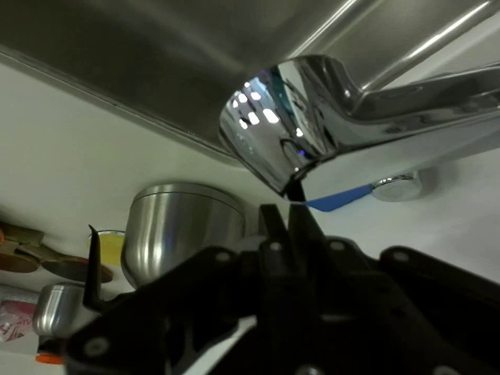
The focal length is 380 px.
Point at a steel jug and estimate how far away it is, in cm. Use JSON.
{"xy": [183, 229], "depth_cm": 46.7}
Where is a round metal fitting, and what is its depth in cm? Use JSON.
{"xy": [397, 188], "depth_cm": 34.5}
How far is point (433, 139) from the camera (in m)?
0.141
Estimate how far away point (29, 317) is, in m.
1.042
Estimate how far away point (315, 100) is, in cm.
13.7
